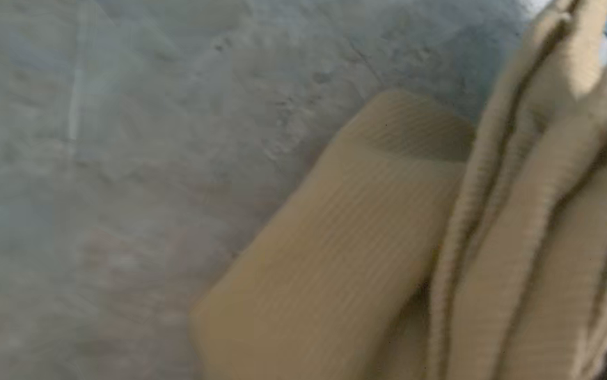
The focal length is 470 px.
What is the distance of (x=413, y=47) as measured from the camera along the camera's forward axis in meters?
0.100

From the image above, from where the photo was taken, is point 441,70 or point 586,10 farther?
point 441,70

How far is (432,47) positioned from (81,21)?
66 millimetres

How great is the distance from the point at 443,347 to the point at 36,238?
0.060 meters

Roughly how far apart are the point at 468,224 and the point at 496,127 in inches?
0.69

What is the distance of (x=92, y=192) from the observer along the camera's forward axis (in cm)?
7.7

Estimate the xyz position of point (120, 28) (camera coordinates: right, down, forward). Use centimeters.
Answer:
(-2.4, -2.1, 7.4)

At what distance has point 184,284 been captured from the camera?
0.086m

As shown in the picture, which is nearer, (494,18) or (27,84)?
(27,84)

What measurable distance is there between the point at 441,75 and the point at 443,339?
0.195ft

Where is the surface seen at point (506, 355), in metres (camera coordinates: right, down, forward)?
(0.031, 0.024, 0.066)

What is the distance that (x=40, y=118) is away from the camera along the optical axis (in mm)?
72

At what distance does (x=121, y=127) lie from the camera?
0.077m

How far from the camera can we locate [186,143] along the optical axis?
0.082 metres

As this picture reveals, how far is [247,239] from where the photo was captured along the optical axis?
9.0 cm

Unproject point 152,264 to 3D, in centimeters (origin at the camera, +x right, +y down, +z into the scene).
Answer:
(-2.3, 1.1, 8.3)

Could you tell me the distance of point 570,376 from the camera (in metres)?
0.060

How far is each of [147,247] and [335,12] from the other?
0.050 meters

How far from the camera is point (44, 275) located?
76 millimetres

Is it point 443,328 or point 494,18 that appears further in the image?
point 494,18
